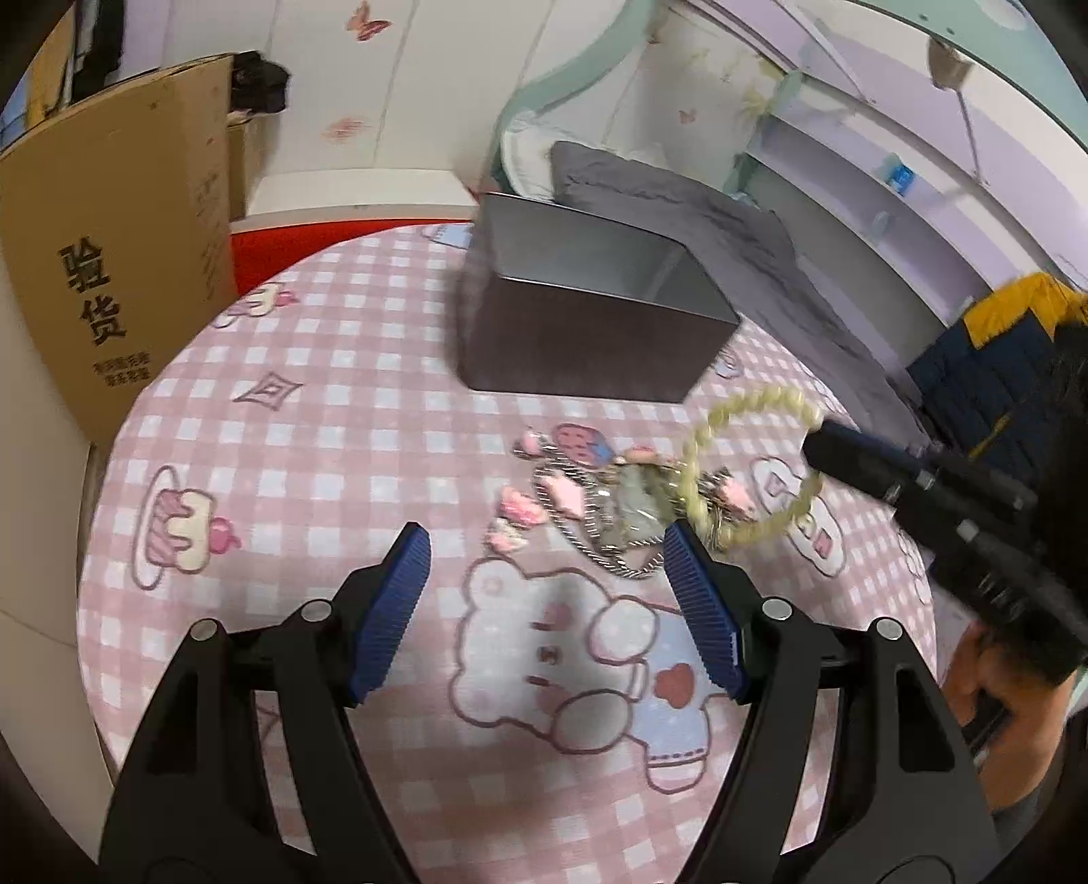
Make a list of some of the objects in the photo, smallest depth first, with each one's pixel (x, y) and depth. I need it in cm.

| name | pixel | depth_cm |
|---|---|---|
| dark gray box | [550, 298] | 17.1 |
| silver chain necklace | [608, 556] | 17.3 |
| cardboard box | [246, 137] | 58.9 |
| white pillow | [528, 142] | 110.7 |
| gray blanket | [748, 251] | 118.4 |

